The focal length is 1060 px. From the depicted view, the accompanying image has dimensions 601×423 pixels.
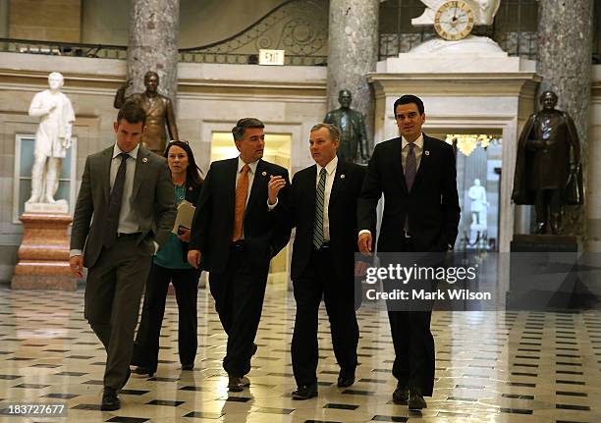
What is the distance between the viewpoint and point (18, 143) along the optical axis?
15.6 meters

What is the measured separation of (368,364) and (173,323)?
121 inches

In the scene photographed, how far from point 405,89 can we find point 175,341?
7.33 m

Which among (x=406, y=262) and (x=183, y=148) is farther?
(x=183, y=148)

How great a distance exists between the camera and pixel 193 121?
15.9m

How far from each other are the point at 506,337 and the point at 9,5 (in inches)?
444

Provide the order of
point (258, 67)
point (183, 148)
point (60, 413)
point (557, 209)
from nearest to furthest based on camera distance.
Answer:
point (60, 413), point (183, 148), point (557, 209), point (258, 67)

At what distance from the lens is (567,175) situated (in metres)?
13.4

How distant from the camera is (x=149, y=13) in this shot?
15.0 meters

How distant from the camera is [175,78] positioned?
1526 cm

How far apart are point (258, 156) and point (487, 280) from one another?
1177cm

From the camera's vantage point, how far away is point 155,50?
1500 cm

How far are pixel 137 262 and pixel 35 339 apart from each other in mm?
3315

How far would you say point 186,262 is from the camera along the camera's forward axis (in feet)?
21.9

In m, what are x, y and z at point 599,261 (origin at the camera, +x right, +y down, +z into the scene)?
(4.05, 0.68, 14.32)

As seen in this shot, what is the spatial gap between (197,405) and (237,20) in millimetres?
13435

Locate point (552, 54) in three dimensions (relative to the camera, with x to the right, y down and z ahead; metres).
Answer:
(3.46, -2.16, 14.50)

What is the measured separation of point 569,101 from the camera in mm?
14320

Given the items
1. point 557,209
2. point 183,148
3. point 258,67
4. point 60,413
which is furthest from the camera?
point 258,67

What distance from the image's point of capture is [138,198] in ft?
18.0

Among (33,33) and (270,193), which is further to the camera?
(33,33)

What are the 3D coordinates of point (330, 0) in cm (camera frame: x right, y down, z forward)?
(43, -304, 1523)

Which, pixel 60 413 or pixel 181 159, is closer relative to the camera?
pixel 60 413
